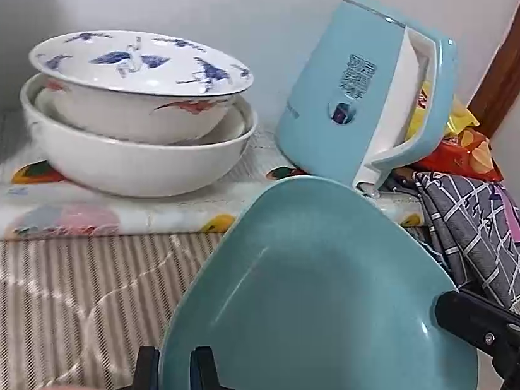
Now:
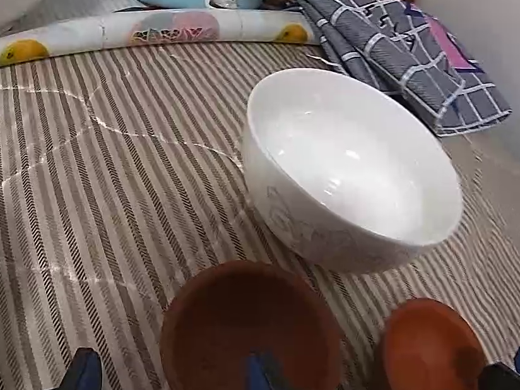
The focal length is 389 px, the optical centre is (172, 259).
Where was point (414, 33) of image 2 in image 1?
[493, 216]
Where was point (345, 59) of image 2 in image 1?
[448, 253]
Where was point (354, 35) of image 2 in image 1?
[460, 235]
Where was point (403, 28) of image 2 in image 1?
[486, 213]
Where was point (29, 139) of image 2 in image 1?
hidden
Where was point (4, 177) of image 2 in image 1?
hidden
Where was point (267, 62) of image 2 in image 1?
hidden
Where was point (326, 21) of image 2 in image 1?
[440, 216]
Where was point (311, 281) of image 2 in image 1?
out of view
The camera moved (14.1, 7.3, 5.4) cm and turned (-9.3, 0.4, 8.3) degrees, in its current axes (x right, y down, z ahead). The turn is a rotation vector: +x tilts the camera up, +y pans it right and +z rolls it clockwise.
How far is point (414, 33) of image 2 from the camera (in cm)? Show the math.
Same point in image 1: (493, 216)
Lens distortion: too large to triangulate
Depth ≈ 31.9 cm
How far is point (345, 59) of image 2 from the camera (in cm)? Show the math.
Same point in image 1: (448, 253)
Lens distortion: too large to triangulate
Depth ≈ 29.2 cm
